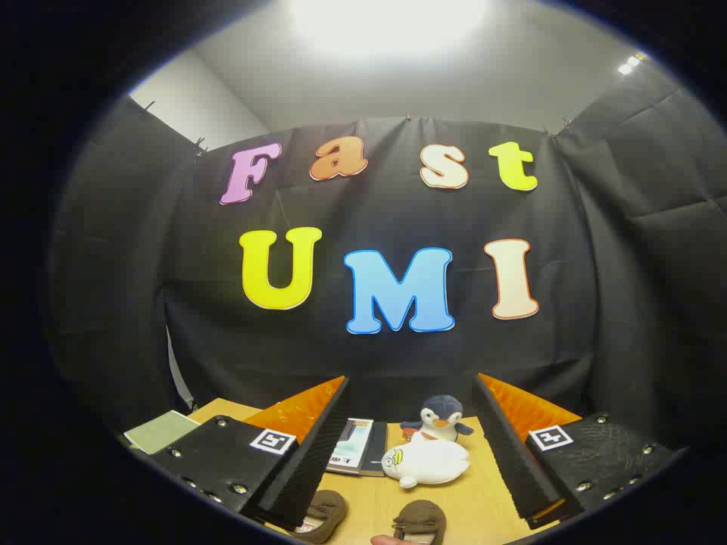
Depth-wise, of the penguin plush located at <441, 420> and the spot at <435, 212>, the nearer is the penguin plush located at <441, 420>.
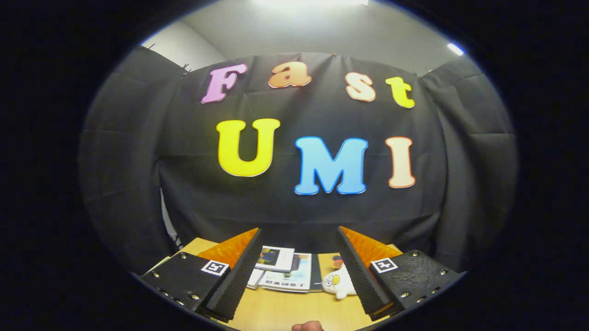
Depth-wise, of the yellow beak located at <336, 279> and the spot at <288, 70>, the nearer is the yellow beak located at <336, 279>.
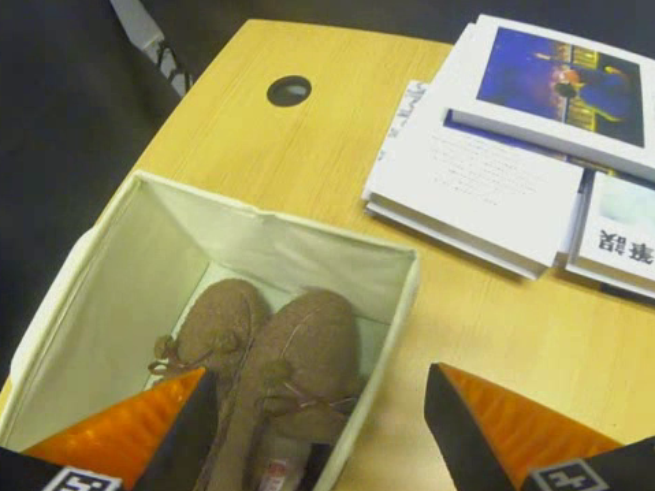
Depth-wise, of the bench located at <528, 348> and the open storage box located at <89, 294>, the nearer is the open storage box.
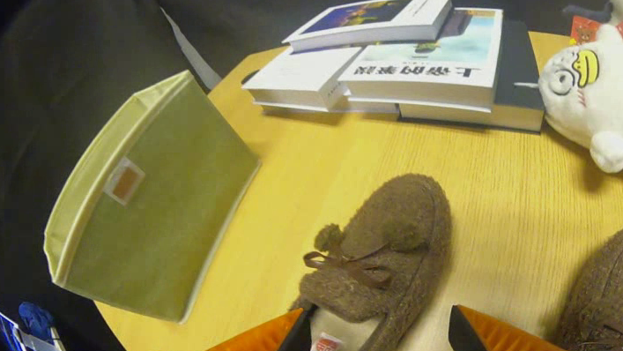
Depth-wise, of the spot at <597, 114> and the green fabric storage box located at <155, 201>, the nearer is the spot at <597, 114>.
